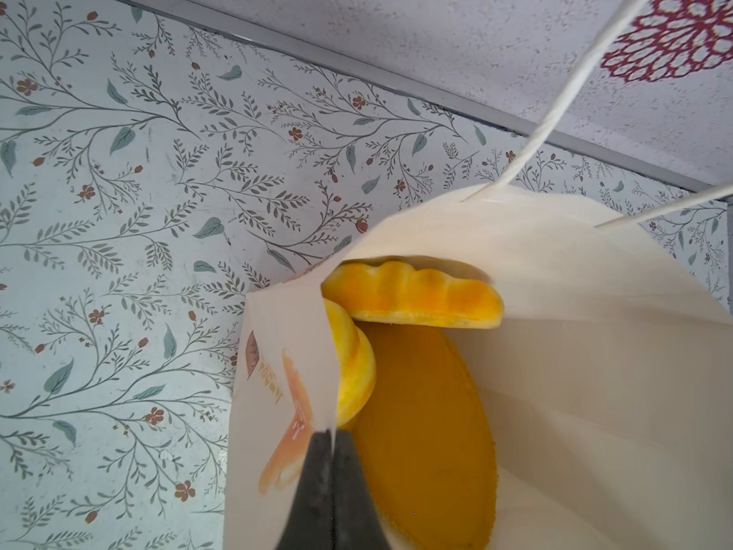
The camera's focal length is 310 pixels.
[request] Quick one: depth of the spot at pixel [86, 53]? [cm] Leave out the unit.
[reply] 27.8
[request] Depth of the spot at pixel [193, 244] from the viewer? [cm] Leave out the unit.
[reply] 30.5
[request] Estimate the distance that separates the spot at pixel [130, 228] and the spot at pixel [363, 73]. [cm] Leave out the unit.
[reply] 32.4
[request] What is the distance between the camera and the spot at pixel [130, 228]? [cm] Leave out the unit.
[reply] 28.5
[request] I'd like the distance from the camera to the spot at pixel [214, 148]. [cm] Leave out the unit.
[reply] 31.9
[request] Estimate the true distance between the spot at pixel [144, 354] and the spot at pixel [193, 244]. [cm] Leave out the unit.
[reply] 11.2
